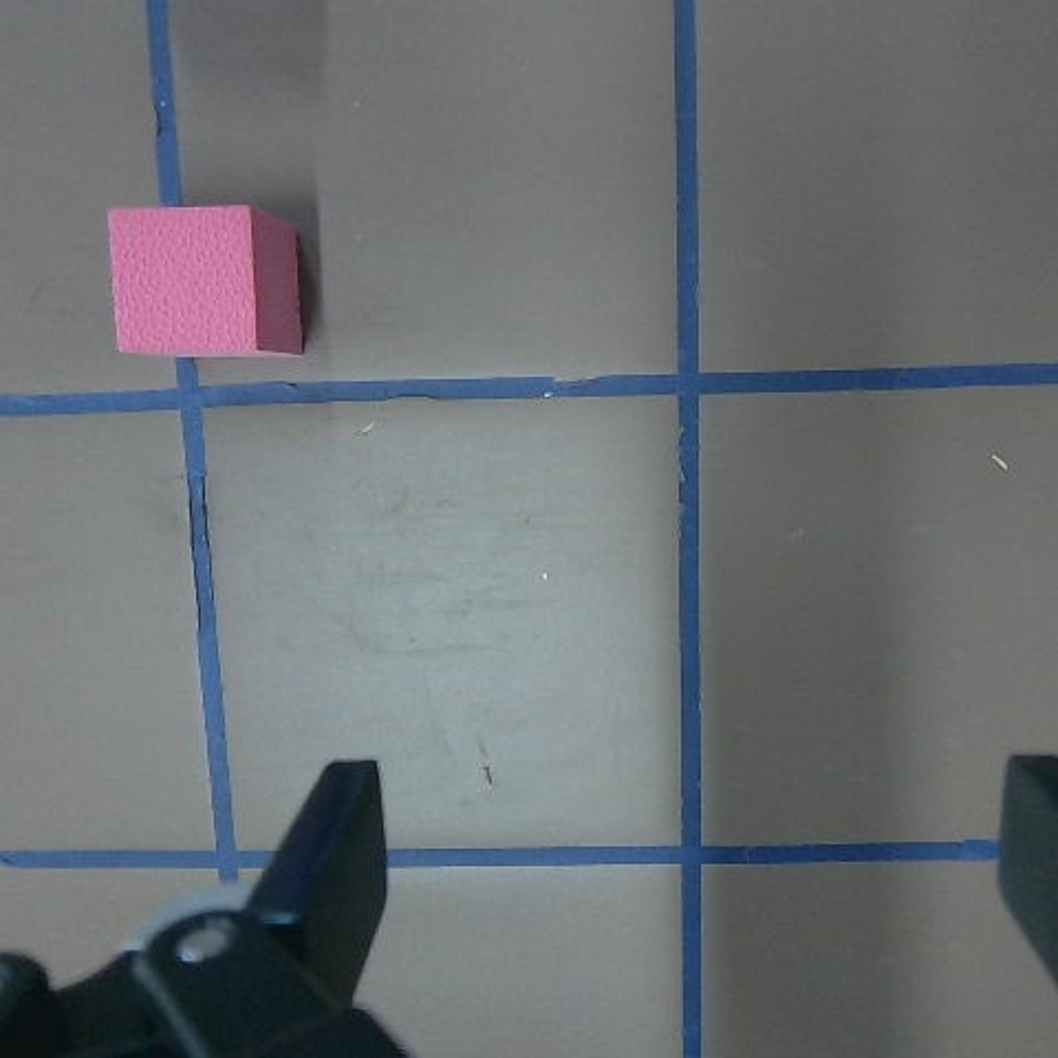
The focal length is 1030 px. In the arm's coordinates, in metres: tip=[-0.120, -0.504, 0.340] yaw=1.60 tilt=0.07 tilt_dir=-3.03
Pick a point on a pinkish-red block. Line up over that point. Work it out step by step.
Pinkish-red block: pixel (206, 274)
Going straight down, the gripper lands at: (663, 510)
Offset right in the image ≈ -0.190 m
Offset up in the image ≈ 0.110 m
Image right, in the arm's axes = (cos(yaw), sin(yaw)) = (cos(1.60), sin(1.60)) = (-0.029, 1.000)
Image up, in the arm's axes = (-sin(yaw), cos(yaw)) = (-1.000, -0.029)
Move = offset right × image right + offset up × image up = -0.190 × (-0.029, 1.000) + 0.110 × (-1.000, -0.029) = (-0.104, -0.193) m
Target = tip + move = (-0.120, -0.504) + (-0.104, -0.193) = (-0.224, -0.697) m
Length of the move = √((-0.104)² + (-0.193)²) = 0.219 m
Lined up to begin with (within 0.02 m)? 0.219 ≥ 0.02, so no
